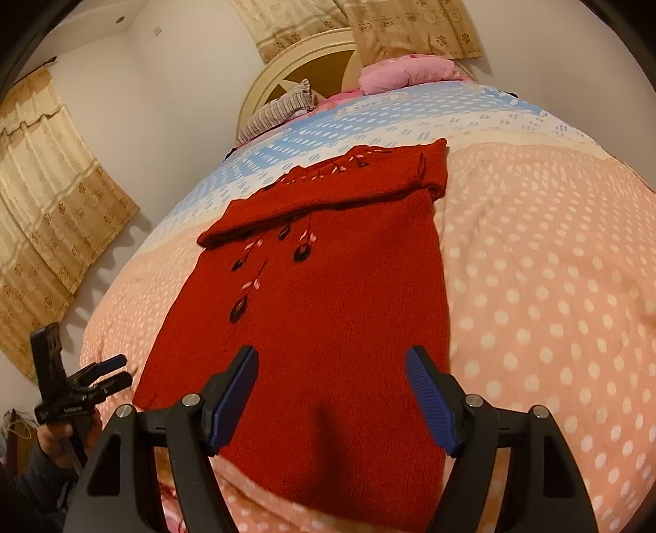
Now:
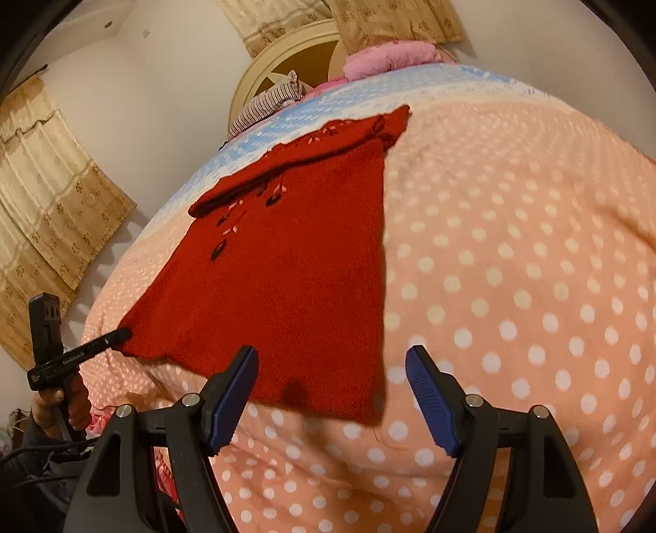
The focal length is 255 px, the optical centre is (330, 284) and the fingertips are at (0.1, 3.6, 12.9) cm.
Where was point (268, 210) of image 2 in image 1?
[296, 266]
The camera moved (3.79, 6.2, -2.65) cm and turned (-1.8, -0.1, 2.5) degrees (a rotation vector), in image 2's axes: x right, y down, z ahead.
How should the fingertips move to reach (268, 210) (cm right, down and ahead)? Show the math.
In image 1: (296, 266)
Lens distortion: too large to triangulate
Depth ≈ 27.2 cm
Right of the camera ≈ -7.0 cm
Down from the camera ≈ -8.3 cm
Offset = (right, down, depth) - fingertips = (-7.0, -8.3, 27.2) - (0.1, 3.6, 12.9) = (-7.1, -11.9, 14.3) cm
Would closing now pinch that exact spot? no
